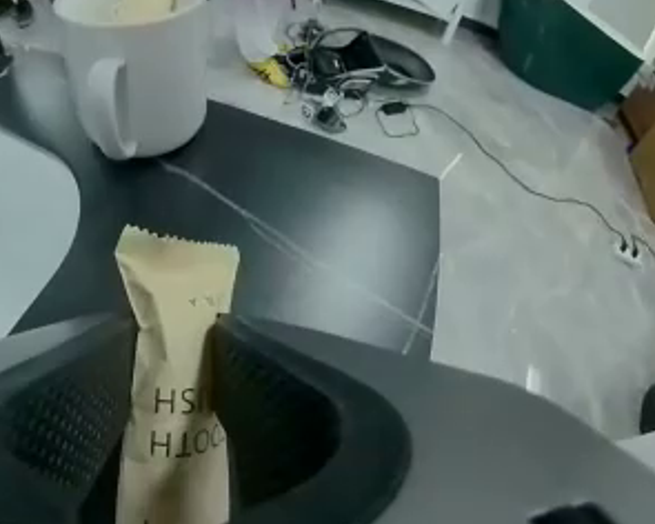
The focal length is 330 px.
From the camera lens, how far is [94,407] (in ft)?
0.256

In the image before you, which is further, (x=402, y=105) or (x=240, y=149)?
(x=402, y=105)

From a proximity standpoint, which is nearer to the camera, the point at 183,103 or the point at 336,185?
the point at 183,103

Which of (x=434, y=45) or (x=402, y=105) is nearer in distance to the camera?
(x=402, y=105)

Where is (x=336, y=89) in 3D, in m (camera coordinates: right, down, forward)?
(0.082, -0.750, 1.431)

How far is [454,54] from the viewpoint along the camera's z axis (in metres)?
2.009

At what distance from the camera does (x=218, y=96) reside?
1.274 metres

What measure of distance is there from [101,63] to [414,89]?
1842 millimetres

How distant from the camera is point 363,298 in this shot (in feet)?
0.617

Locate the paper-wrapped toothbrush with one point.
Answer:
[163, 514]

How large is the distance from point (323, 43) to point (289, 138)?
63.04 inches

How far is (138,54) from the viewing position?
4.25 inches

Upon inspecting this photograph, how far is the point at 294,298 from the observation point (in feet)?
0.574

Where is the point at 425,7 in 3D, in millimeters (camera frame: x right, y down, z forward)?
(772, -1535, 1892)

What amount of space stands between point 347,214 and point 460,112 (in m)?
1.780

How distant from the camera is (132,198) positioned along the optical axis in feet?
0.542

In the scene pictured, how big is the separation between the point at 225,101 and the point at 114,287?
1357 millimetres

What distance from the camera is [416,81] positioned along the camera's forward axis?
1.556m
